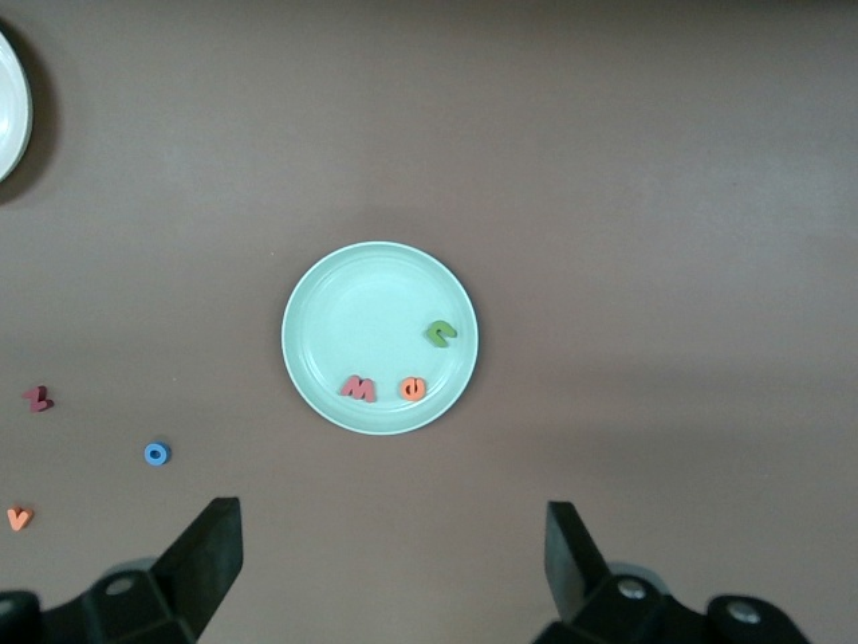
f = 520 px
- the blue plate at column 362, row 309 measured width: 19.8 centimeters.
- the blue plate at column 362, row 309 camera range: 53.8 centimeters.
